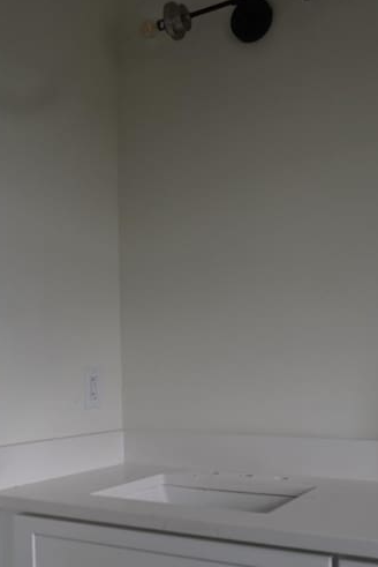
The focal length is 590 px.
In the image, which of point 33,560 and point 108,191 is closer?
point 33,560

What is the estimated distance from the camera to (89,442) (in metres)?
1.69

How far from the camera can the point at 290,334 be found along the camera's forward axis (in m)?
1.65

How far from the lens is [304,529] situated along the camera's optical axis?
38.6 inches

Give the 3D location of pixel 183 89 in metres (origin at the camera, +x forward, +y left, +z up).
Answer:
(1.94, 0.01, 0.58)

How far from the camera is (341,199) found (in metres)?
1.63

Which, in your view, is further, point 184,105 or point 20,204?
point 184,105

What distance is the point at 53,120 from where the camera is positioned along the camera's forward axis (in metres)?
1.76

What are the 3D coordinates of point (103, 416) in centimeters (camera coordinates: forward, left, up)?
(181, 27, -42)

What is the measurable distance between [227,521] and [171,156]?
1.21 meters

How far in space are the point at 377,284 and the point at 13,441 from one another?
3.36 ft

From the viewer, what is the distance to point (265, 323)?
1691 mm

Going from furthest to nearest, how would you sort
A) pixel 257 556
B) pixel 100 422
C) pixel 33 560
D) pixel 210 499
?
pixel 100 422, pixel 210 499, pixel 33 560, pixel 257 556

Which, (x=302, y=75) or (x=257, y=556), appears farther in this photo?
(x=302, y=75)

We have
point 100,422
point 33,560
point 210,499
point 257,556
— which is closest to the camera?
point 257,556

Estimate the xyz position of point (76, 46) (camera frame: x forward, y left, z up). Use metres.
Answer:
(1.89, 0.33, 0.68)

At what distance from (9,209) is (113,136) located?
570mm

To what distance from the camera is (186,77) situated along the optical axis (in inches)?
76.2

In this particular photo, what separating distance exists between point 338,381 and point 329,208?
471 millimetres

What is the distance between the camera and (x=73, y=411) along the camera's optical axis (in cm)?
169

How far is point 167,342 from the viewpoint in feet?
6.07

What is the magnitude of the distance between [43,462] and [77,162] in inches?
35.0

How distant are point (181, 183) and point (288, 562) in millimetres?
1233
